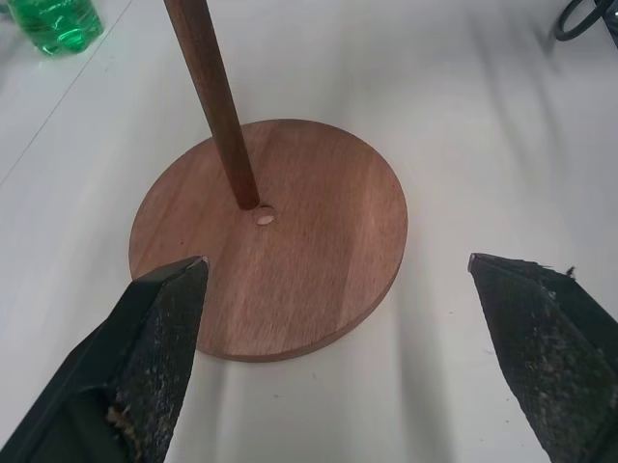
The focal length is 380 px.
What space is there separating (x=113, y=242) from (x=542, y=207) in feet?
0.737

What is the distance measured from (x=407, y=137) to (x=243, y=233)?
11.0 centimetres

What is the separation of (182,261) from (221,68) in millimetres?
69

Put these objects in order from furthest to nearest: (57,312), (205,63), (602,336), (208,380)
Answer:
(57,312) → (208,380) → (205,63) → (602,336)

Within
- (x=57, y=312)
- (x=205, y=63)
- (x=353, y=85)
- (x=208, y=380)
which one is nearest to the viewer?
(x=205, y=63)

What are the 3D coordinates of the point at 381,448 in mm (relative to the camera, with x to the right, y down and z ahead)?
(27, 80, 140)

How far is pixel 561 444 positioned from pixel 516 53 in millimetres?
257

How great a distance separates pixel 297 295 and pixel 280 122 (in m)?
0.112

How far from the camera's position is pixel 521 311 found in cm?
7.9

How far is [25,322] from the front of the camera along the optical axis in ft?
0.622

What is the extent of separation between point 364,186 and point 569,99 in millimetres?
139

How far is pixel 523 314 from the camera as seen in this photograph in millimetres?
78

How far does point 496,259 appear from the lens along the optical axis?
3.64 inches

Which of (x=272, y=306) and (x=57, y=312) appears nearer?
(x=272, y=306)

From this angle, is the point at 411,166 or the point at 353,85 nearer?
the point at 411,166

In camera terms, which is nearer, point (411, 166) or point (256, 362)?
point (256, 362)

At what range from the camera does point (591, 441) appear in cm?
6.2

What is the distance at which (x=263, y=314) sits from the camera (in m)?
0.165

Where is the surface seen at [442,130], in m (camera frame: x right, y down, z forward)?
(0.078, -0.060, 0.221)

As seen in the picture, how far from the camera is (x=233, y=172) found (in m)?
0.163

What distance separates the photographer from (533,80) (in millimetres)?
234

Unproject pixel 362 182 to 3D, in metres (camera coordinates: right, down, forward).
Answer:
(0.028, -0.026, 0.197)

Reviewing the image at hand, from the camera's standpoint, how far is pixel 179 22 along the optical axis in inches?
4.31
